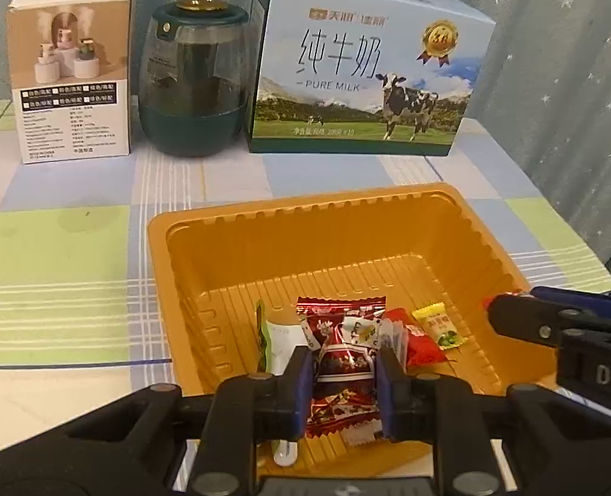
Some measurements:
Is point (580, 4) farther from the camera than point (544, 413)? Yes.
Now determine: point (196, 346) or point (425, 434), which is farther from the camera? Point (196, 346).
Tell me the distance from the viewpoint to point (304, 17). 410 millimetres.
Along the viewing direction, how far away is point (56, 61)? 368 millimetres.
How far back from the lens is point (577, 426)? 73 millimetres.
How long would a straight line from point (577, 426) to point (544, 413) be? 8 millimetres.
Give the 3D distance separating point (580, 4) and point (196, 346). 833 millimetres.
